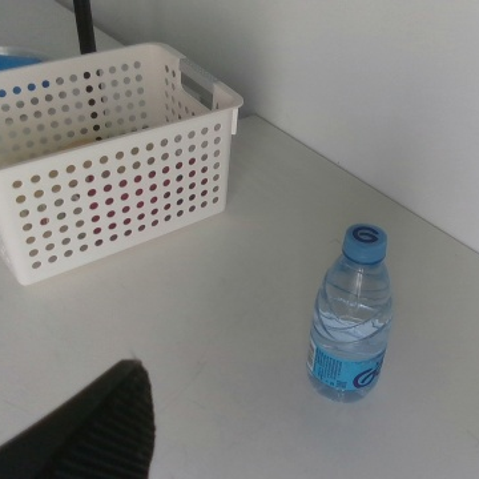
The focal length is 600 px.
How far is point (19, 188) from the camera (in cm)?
50.6
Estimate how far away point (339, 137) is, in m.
0.783
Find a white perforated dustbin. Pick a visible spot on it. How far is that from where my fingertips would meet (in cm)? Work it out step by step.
Where the fingertips would meet: at (334, 405), depth ≈ 11.9 cm
White perforated dustbin: at (93, 168), depth ≈ 54.5 cm
Ahead = object depth − fingertip depth = 54.5 − 11.9 = 42.6 cm
Right of the fingertips ≈ -19.1 cm
Down from the fingertips ≈ -10.0 cm
Straight-line distance = √(ahead² + right² + down²) = √(42.6² + (-19.1)² + (-10.0)²) = 47.7 cm
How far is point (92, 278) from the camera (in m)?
0.616
